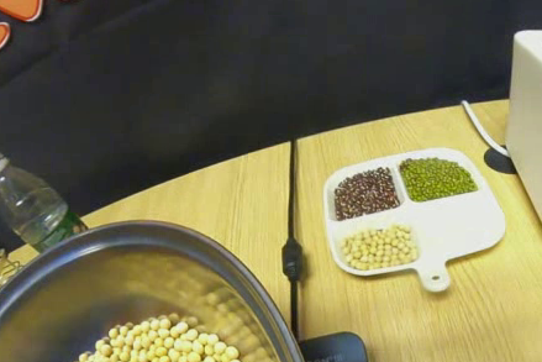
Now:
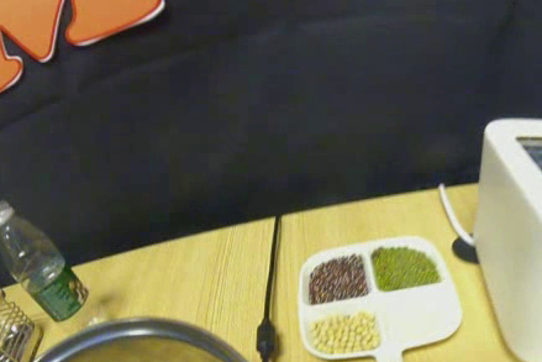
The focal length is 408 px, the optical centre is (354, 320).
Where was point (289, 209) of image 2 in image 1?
[305, 132]
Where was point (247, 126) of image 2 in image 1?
[251, 51]
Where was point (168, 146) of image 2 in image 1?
[166, 78]
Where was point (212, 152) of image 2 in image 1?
[215, 80]
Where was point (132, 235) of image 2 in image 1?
[132, 177]
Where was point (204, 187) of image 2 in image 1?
[207, 118]
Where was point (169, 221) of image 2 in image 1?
[171, 159]
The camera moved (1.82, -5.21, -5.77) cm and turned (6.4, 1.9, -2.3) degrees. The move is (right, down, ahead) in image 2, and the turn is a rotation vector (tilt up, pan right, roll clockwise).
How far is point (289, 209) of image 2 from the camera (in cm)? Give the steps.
Same point in image 1: (305, 132)
Lens distortion: too large to triangulate
Depth ≈ 71.3 cm
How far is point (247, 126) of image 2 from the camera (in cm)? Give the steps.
Same point in image 1: (251, 51)
Lens distortion: too large to triangulate
Depth ≈ 56.5 cm
